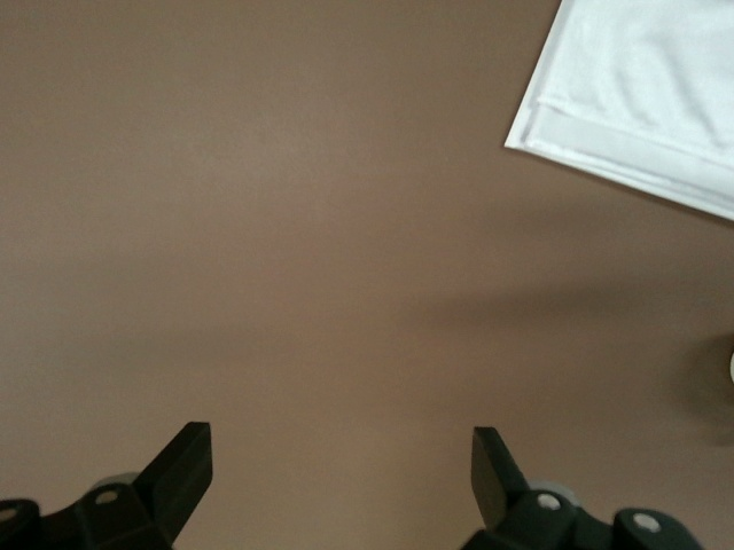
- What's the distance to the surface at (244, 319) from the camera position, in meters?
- 0.478 m
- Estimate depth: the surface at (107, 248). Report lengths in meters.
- 0.478 m
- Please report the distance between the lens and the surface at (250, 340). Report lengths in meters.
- 0.483 m
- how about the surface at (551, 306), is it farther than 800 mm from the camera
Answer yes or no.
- no
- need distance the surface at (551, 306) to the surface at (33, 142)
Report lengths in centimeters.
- 55.6 cm
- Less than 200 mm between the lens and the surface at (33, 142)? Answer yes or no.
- no
